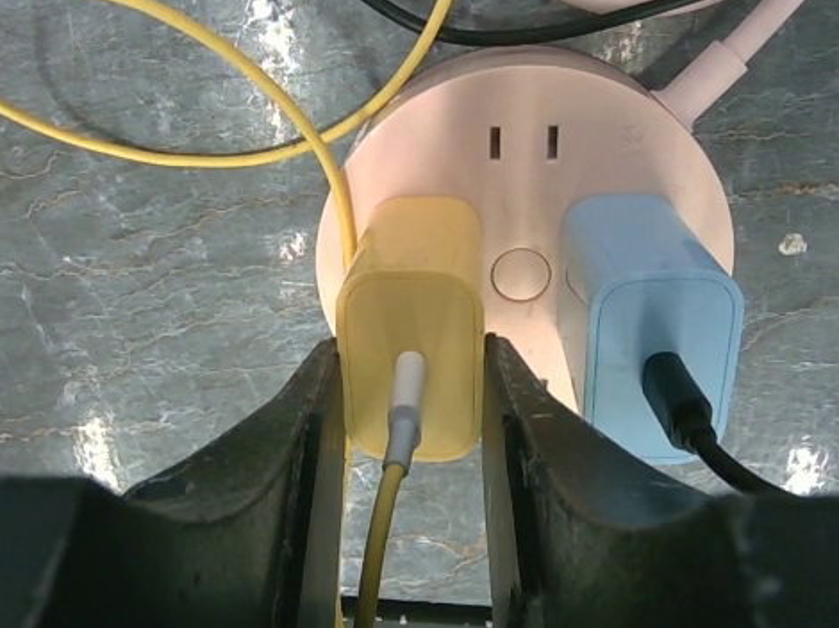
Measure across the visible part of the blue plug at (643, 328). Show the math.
Actual span ≈ 2.8 cm
Edge pixels: (586, 335), (744, 317)
Apparent span = sqrt((744 - 586)^2 + (335 - 317)^2) = 159 px
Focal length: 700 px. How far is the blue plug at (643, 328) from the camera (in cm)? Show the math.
Depth = focal length * actual span / apparent span = 700 * 2.8 / 159 = 12.3 cm
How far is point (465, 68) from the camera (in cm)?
15.6
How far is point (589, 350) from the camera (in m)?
0.128
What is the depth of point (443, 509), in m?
0.239
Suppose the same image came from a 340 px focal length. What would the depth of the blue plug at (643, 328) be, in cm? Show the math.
Depth = focal length * actual span / apparent span = 340 * 2.8 / 159 = 6.0 cm
